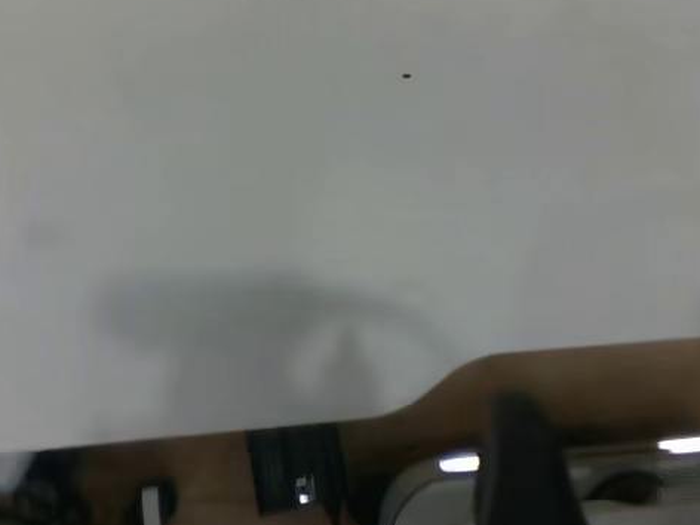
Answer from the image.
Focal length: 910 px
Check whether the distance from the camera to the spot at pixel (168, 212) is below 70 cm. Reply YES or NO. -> YES
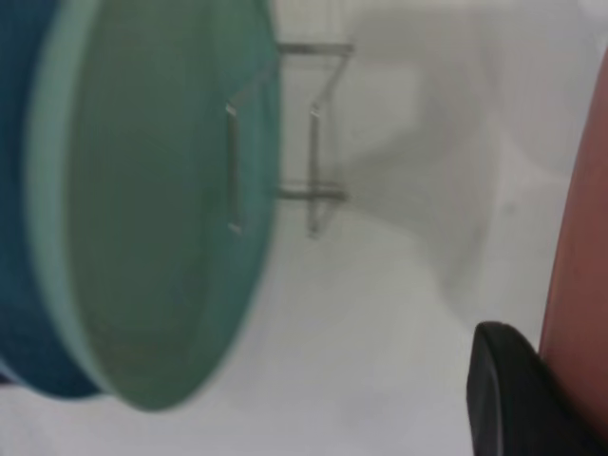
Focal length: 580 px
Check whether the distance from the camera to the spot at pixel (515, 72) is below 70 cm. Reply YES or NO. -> YES
